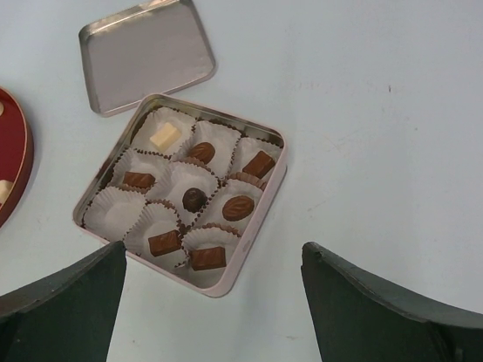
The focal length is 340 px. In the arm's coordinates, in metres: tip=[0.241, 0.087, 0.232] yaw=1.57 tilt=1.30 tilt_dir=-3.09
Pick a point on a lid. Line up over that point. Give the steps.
Lid: pixel (150, 48)
Spot straight below the gripper: (256, 309)
Error right in the image ≈ -0.134 m
Error up in the image ≈ 0.375 m
Image right, in the arm's axes = (cos(yaw), sin(yaw)) = (cos(1.57), sin(1.57)) = (0.001, 1.000)
Image up, in the arm's axes = (-sin(yaw), cos(yaw)) = (-1.000, 0.001)
Move = error right × image right + error up × image up = -0.134 × (0.001, 1.000) + 0.375 × (-1.000, 0.001) = (-0.375, -0.134) m
Target = tip + move = (0.241, 0.087) + (-0.375, -0.134) = (-0.134, -0.047) m
Distance to move = √((-0.375)² + (-0.134)²) = 0.398 m
Already lined up (within 0.02 m)? 0.398 ≥ 0.02, so no
